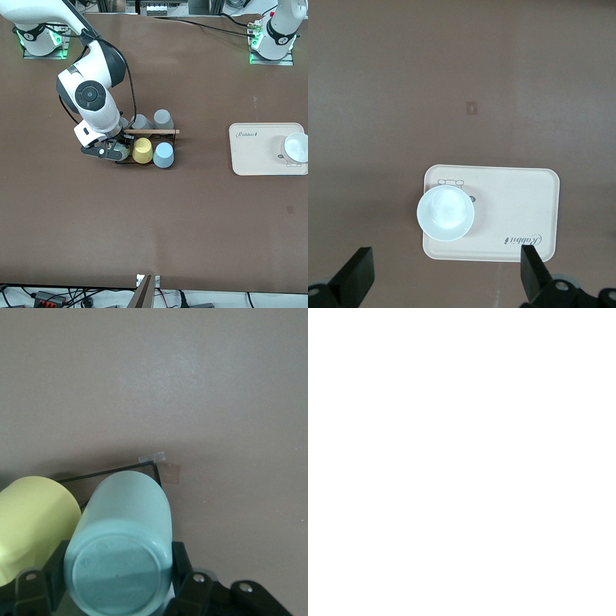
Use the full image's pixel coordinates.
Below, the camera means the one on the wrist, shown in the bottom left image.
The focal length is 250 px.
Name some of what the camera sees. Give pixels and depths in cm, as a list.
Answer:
- pale sage green cup (122, 549): 11.9 cm

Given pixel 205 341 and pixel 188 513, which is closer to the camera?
pixel 205 341

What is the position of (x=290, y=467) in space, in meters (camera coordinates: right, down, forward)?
(0.157, 0.006, 0.293)

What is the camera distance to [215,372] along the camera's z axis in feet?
0.89

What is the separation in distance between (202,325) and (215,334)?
0.67 inches

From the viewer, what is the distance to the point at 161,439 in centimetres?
28.3

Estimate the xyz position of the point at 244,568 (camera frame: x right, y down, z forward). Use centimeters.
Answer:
(11.3, 13.4, 31.5)

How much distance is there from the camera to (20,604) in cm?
8.8

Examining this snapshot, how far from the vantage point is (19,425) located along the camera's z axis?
276mm

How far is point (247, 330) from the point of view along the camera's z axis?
26.6 cm

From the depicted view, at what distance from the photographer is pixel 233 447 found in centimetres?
28.7

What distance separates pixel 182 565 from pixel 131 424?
0.18 meters

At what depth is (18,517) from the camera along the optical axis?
16.0cm

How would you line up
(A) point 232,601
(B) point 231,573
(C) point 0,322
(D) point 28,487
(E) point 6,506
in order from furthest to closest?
1. (B) point 231,573
2. (C) point 0,322
3. (D) point 28,487
4. (E) point 6,506
5. (A) point 232,601

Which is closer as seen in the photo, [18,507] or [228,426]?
[18,507]

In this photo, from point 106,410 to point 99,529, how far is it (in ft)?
0.60

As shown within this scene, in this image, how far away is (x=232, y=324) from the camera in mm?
264
